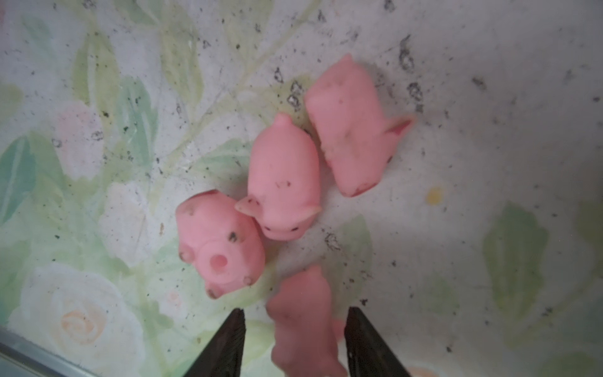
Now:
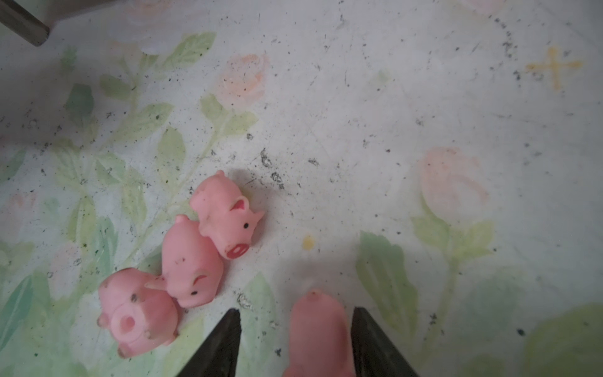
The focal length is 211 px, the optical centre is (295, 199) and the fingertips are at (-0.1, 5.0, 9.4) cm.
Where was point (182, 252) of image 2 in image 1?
[288, 174]
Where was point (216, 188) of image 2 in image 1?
[362, 86]
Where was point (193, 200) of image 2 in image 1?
[313, 96]
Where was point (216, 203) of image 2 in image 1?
[362, 114]
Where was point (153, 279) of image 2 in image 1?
[244, 201]
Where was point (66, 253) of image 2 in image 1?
[77, 119]
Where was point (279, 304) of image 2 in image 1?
[377, 256]
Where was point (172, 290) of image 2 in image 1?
[270, 222]
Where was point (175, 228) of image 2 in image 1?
[275, 134]
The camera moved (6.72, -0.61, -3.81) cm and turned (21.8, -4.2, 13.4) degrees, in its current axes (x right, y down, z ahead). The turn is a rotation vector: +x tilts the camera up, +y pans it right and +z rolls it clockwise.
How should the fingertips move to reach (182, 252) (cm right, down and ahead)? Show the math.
Same point in image 1: (288, 174)
Lens distortion: small
With the camera's turn undone = (288, 174) rotated by (-21.8, 4.2, -13.4) degrees = (307, 256)
Parallax in x = 307 - 182 = 125 px
Pixels from centre = 307 - 295 = 12 px
Depth = (focal length × move right - pixels from centre × move ahead) / parallax = (211 × 6.72 - 12 × (-3.81)) / 125 = (1417.92 - (-45.72)) / 125 = 1463.64 / 125 = 11.7 cm
Right of the camera ≈ -6.2 cm
Down from the camera ≈ 2.8 cm
Offset = (right, down, depth) - fingertips = (-6.2, 2.8, 11.7) - (-0.1, 5.0, 9.4) = (-6.1, -2.2, 2.3) cm
Between the fingers? no
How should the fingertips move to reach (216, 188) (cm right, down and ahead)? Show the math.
Same point in image 1: (362, 86)
Lens distortion: small
With the camera's turn undone = (362, 86) rotated by (-21.8, 4.2, -13.4) degrees = (353, 161)
Parallax in x = 353 - 216 = 137 px
Pixels from centre = 353 - 295 = 58 px
Depth = (focal length × move right - pixels from centre × move ahead) / parallax = (211 × 6.72 - 58 × (-3.81)) / 137 = (1417.92 - (-220.98)) / 137 = 1638.9 / 137 = 12.0 cm
Right of the camera = (x - centre x) × depth / focal length = (216 - 295) × 12.0 / 211 = -4.5 cm
Down from the camera = (y - centre y) × depth / focal length = (188 - 199) × 12.0 / 211 = -0.6 cm
Offset = (right, down, depth) - fingertips = (-4.5, -0.6, 12.0) - (-0.1, 5.0, 9.4) = (-4.4, -5.6, 2.6) cm
Between the fingers? no
